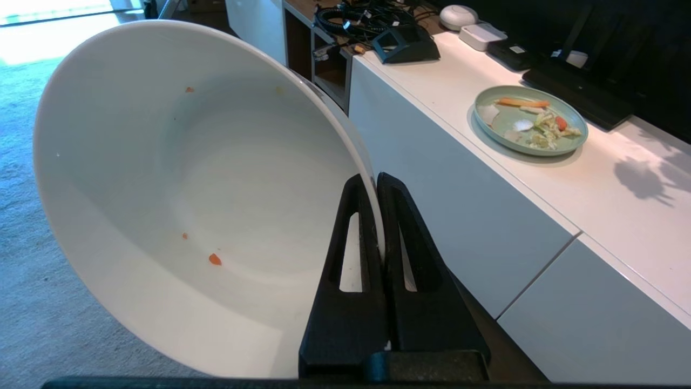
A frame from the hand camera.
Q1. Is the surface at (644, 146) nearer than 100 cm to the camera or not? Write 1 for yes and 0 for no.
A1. 1

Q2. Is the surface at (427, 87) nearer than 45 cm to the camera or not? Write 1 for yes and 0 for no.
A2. 0

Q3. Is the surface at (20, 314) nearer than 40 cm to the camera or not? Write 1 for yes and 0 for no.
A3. 0

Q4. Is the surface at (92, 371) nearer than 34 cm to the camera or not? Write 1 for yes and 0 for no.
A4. 0

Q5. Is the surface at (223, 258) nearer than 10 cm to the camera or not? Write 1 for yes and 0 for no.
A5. 0

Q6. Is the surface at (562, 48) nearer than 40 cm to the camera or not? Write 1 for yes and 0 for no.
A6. 0

